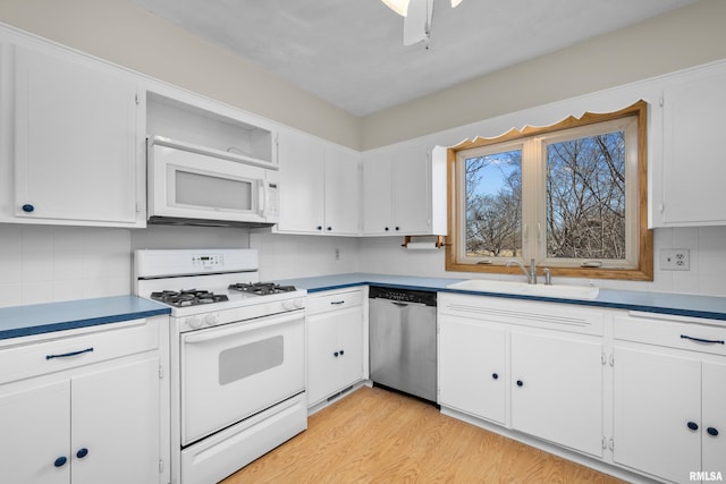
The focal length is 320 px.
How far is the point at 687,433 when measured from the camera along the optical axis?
5.09ft

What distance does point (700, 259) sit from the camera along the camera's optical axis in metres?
1.96

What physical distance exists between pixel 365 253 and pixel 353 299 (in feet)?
3.24

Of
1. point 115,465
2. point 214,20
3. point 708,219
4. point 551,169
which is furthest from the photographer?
point 551,169

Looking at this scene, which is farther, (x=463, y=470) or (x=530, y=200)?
(x=530, y=200)

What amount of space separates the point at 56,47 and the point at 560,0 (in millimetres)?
2732

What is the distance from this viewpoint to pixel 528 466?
73.3 inches

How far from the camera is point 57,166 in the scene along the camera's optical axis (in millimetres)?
1589

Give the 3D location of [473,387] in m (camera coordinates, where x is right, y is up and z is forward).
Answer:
(0.77, -1.01, 2.26)

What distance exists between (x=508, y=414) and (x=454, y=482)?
1.99 feet

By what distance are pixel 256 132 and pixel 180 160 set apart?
848 mm

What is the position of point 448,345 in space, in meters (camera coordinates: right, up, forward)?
(0.63, -0.76, 2.38)

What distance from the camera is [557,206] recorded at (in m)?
2.55

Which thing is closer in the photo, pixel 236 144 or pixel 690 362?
pixel 690 362

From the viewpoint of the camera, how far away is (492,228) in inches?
113

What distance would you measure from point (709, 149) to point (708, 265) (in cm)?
69

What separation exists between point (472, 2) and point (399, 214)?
164 cm

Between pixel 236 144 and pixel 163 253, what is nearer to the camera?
pixel 163 253

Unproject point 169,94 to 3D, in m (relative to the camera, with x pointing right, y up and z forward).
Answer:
(-1.21, 0.92, 2.03)

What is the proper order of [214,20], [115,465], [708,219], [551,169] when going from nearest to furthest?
[115,465]
[708,219]
[214,20]
[551,169]

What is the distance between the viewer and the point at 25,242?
1692 mm

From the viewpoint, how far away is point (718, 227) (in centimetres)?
191

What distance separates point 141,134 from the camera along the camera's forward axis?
1.86m
